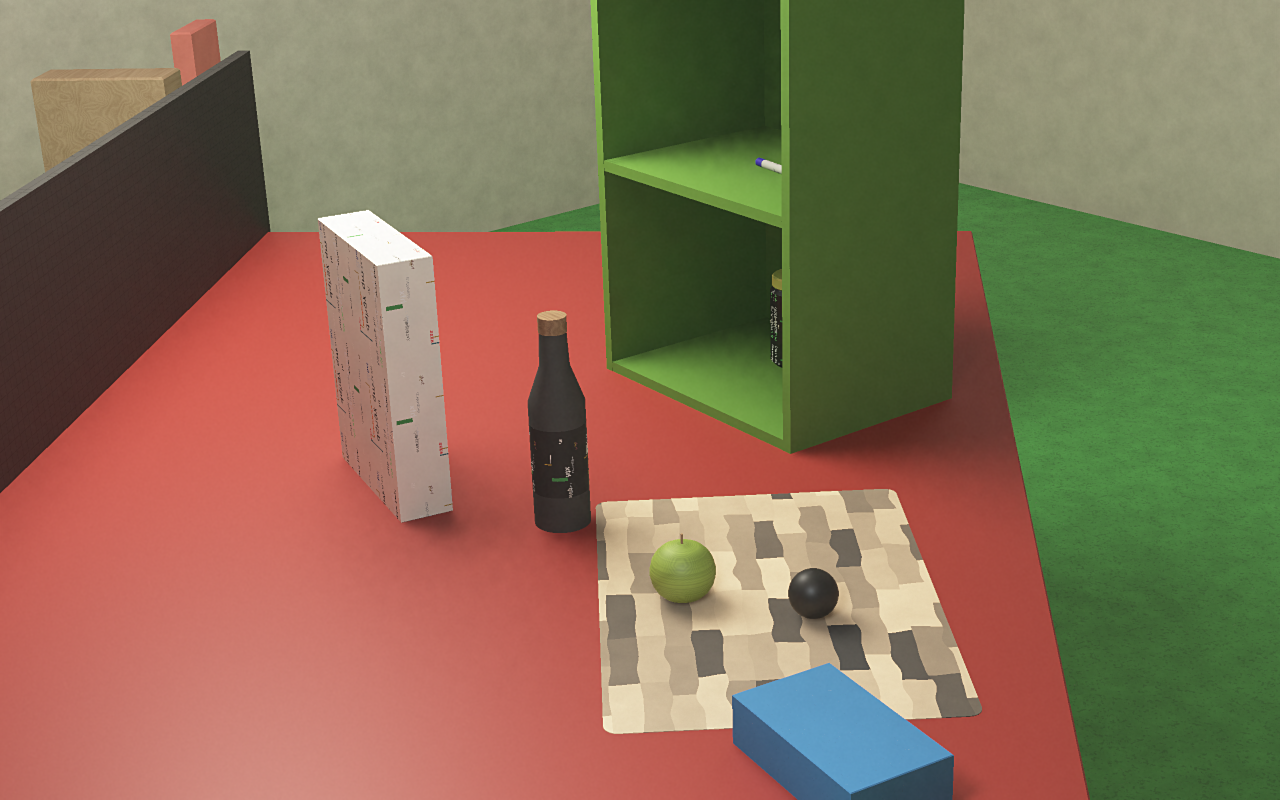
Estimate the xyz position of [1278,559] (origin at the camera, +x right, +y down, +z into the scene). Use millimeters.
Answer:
(1176, 294, 3343)

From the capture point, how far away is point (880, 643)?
1.663 m

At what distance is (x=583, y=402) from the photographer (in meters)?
1.868

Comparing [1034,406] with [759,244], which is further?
[1034,406]

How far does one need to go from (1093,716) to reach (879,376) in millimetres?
1015

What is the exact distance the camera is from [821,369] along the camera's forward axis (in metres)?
2.062

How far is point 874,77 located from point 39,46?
3.063 m

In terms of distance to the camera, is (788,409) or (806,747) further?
(788,409)

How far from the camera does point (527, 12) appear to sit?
5361mm

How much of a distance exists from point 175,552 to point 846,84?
2.850 ft

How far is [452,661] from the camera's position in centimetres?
166.1

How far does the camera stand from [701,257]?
2.369 meters

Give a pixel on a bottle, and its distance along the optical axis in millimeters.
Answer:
(558, 434), 1859 millimeters

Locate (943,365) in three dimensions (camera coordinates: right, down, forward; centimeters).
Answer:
(36.5, -4.2, 218.4)

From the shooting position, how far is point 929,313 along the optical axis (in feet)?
7.031

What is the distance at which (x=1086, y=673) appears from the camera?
2.993m

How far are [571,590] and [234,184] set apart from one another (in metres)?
1.286

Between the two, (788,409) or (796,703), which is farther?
(788,409)

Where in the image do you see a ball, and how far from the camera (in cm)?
(813, 593), 168.3 cm
